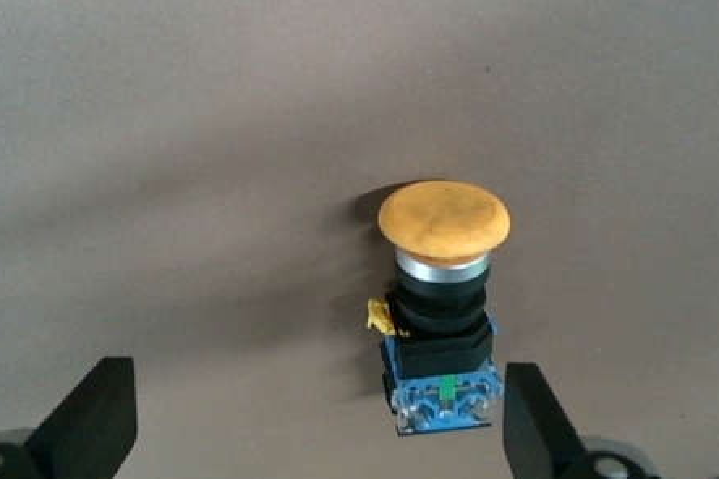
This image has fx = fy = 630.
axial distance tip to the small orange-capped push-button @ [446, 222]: 1.9 cm.
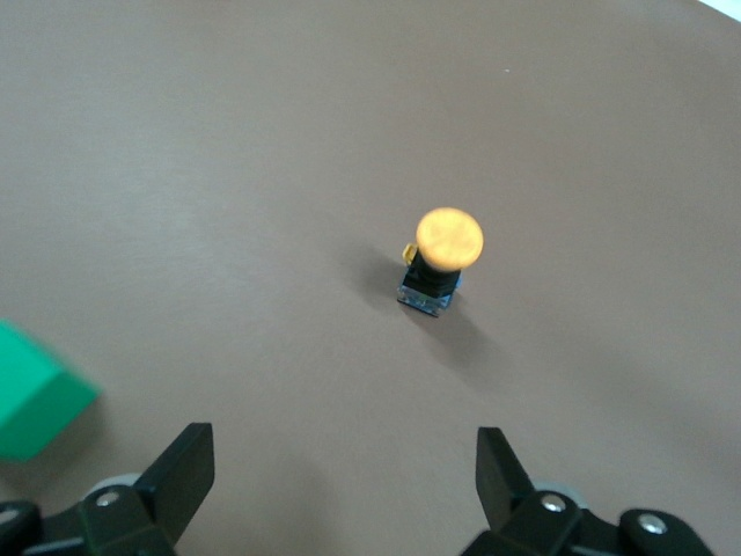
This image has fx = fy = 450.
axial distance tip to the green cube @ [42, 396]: 5.0 cm.
